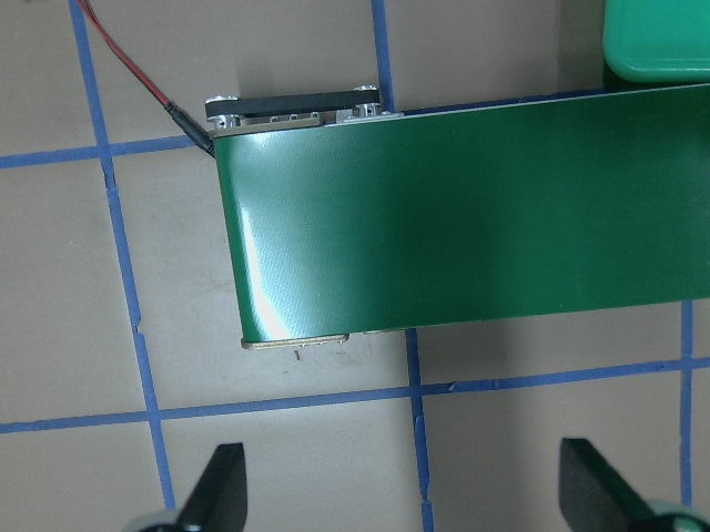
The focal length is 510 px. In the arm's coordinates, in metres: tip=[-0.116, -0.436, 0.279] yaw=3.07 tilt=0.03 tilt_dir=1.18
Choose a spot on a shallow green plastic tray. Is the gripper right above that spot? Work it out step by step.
Shallow green plastic tray: pixel (657, 39)
Spot straight below the gripper: (380, 305)
Offset right in the picture ≈ 0.224 m
Offset up in the picture ≈ 0.196 m
Picture right, in the arm's axes = (cos(yaw), sin(yaw)) = (cos(3.07), sin(3.07)) = (-0.997, 0.072)
Picture up, in the arm's axes = (-sin(yaw), cos(yaw)) = (-0.072, -0.997)
Move = offset right × picture right + offset up × picture up = 0.224 × (-0.997, 0.072) + 0.196 × (-0.072, -0.997) = (-0.237, -0.179) m
Target = tip + move = (-0.116, -0.436) + (-0.237, -0.179) = (-0.353, -0.615) m
Distance to move = √((-0.237)² + (-0.179)²) = 0.297 m
Lined up (within 0.02 m)? 0.297 ≥ 0.02, so no
